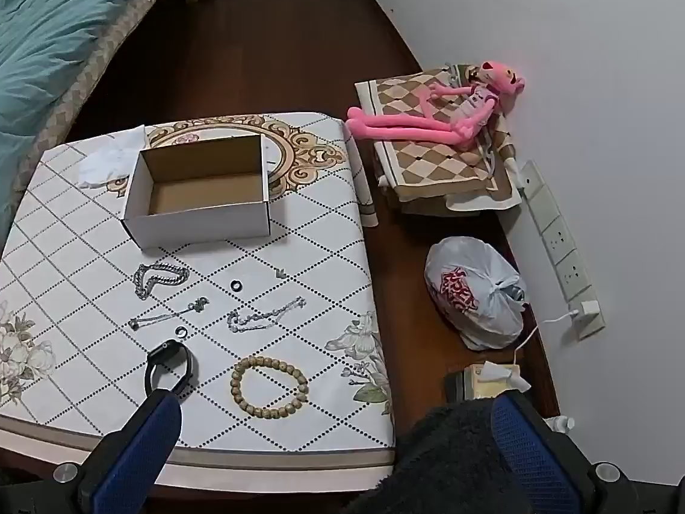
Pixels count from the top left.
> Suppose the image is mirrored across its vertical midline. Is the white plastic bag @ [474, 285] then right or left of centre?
left
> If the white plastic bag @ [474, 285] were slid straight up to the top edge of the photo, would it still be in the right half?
yes
